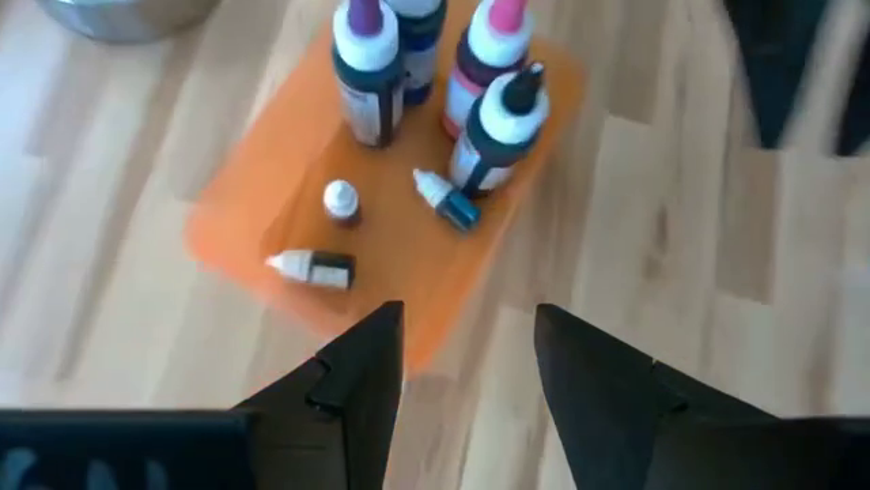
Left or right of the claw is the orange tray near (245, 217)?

left

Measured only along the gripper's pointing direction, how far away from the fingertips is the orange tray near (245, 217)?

6.6 in

